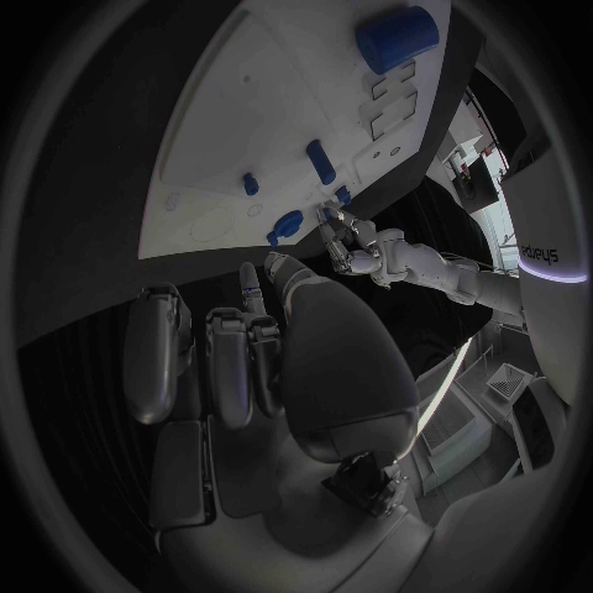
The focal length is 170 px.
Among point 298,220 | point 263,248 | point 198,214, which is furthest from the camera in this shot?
point 263,248

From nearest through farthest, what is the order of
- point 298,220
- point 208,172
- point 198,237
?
point 208,172
point 198,237
point 298,220

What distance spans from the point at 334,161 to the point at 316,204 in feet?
0.35

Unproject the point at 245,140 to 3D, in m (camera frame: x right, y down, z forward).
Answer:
(-0.036, -0.096, 0.105)

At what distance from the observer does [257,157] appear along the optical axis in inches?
4.98

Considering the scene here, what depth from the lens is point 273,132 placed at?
0.11 m

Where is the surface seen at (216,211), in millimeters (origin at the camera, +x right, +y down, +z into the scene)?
(-90, -81, 179)

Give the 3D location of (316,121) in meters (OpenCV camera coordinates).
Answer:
(0.023, -0.126, 0.118)

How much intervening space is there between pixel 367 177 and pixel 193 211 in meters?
0.31

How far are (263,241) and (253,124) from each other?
0.25 m

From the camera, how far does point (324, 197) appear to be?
0.29 metres

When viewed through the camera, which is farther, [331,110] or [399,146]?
[399,146]

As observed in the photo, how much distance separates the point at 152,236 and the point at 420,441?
8.950ft

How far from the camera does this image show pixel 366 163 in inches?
9.15

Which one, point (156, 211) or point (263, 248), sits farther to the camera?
point (263, 248)

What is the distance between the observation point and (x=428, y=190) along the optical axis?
1.02m

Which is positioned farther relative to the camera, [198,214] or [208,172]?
[198,214]

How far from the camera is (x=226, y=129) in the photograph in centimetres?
8.8

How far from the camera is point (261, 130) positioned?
10.3 cm

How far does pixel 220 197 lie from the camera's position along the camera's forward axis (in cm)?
16.0

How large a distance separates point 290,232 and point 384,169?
233mm

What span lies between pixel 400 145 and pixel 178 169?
329 millimetres

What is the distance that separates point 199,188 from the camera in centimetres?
11.9
